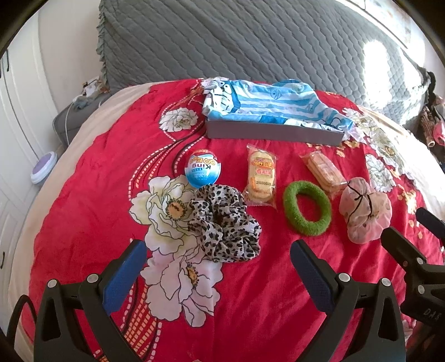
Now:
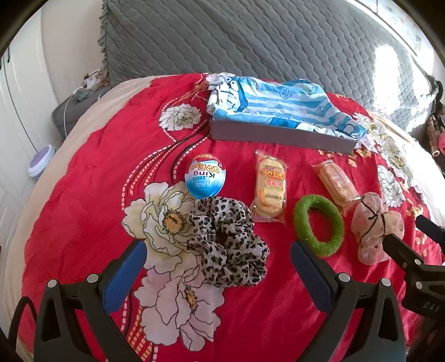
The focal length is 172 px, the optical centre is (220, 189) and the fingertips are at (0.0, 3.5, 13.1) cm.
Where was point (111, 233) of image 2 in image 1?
[119, 222]
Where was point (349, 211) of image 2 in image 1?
[336, 195]
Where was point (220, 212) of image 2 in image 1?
[216, 197]
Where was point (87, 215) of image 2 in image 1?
[95, 208]
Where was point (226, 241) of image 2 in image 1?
[222, 221]
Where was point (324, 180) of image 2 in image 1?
[311, 169]
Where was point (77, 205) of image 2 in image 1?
[85, 200]
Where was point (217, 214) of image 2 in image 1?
[213, 199]
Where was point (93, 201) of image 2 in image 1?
[100, 196]
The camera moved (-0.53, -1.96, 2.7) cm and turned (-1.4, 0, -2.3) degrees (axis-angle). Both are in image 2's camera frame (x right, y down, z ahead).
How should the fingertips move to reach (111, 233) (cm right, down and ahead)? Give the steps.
Same point in image 1: (119, 222)
Lens distortion: too large to triangulate
Estimated depth ≈ 16.9 cm
Right of the camera ≈ -12.8 cm
Down from the camera ≈ 5.2 cm
Offset = (right, down, depth) - fingertips = (-12.8, 5.2, 16.9) - (0.0, 3.5, 13.1) = (-12.8, 1.7, 3.8) cm
Between the fingers? no
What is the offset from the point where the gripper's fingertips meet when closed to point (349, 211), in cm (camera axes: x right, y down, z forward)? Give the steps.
Same point in image 1: (336, 195)
Lens distortion: too large to triangulate
Estimated depth ≈ 19.3 cm
Right of the camera ≈ 18.3 cm
Down from the camera ≈ 3.1 cm
Offset = (right, down, depth) - fingertips = (18.3, 3.1, 19.3) - (0.0, 3.5, 13.1) = (18.3, -0.4, 6.2) cm
Between the fingers? no
